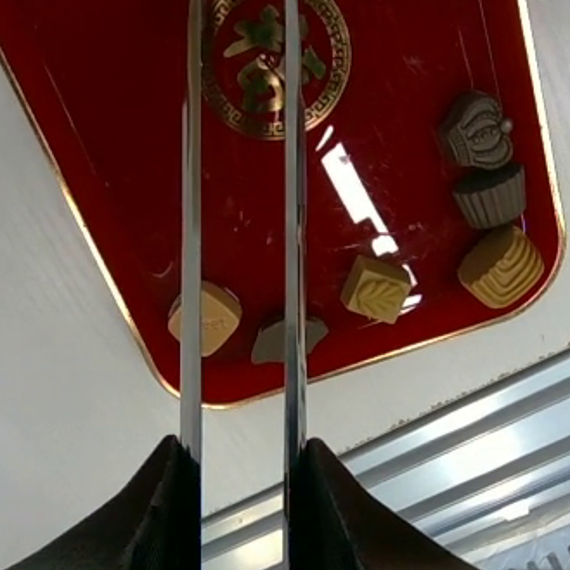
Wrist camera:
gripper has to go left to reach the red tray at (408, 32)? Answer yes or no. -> no
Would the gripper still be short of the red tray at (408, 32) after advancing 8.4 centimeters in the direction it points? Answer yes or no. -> yes
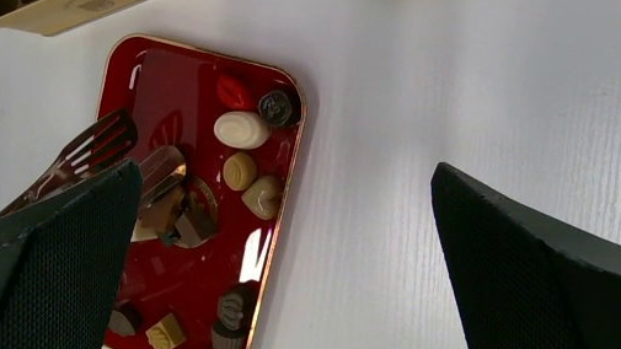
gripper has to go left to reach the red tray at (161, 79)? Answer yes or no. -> yes
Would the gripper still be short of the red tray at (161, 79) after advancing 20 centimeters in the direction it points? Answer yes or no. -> no
